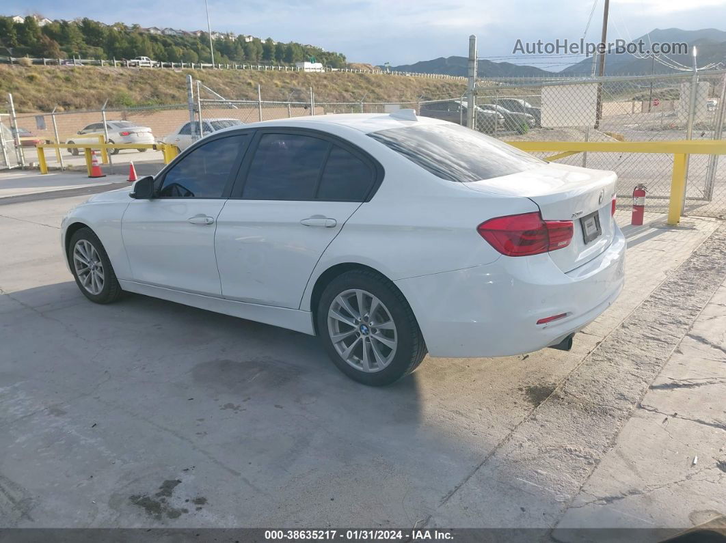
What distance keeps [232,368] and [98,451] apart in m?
1.14

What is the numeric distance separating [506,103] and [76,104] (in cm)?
4671

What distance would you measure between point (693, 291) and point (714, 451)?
2.77 meters

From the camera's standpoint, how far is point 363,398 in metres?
3.69

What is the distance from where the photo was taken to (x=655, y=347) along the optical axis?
4.26 metres

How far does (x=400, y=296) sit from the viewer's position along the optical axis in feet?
11.4

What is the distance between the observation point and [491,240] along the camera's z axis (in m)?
3.17

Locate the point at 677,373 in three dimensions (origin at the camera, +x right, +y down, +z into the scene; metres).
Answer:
(2.04, 0.66, 3.86)

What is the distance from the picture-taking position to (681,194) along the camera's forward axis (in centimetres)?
795

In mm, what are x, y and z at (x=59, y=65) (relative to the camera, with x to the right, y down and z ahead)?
(-32260, -21894, 63406)

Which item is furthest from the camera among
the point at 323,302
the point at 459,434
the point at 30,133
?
the point at 30,133

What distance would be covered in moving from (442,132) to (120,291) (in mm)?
3342

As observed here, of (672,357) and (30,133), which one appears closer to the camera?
(672,357)

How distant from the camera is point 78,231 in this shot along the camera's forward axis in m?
5.63

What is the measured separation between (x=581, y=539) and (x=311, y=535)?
112 cm

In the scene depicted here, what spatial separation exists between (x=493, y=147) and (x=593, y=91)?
5867mm

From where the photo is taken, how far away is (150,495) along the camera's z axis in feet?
9.20

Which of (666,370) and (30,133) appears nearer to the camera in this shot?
(666,370)

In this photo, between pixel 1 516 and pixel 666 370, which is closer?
pixel 1 516

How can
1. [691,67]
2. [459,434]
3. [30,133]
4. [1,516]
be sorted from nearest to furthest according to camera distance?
[1,516] → [459,434] → [691,67] → [30,133]

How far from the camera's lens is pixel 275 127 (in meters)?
4.29

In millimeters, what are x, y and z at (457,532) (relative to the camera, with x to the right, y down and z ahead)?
(398, 1096, 2502)

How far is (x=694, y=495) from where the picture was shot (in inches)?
106
